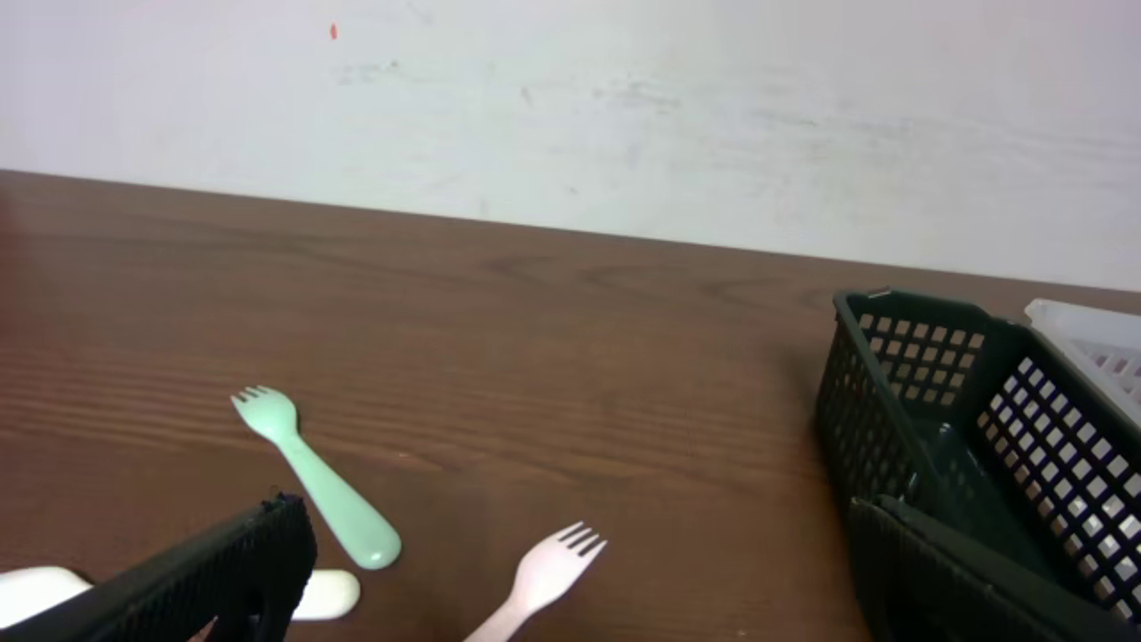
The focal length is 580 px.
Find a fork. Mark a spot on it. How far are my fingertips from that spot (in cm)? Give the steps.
Where the fingertips would meet: pixel (569, 527), depth ≈ 9.5 cm
Fork: pixel (553, 564), depth ≈ 26.7 cm
Forward = object depth − fingertip depth = 26.7 − 9.5 = 17.2 cm
Right of the fingertips ≈ -0.9 cm
Down from the fingertips ≈ 7.8 cm
Total distance = √(forward² + right² + down²) = √(17.2² + (-0.9)² + 7.8²) = 18.9 cm
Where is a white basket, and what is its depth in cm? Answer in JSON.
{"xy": [1095, 336], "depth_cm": 38.0}
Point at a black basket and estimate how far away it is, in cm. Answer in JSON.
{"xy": [968, 428], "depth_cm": 38.7}
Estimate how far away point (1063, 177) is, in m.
0.591
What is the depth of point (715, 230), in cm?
61.7
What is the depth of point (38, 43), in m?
0.519
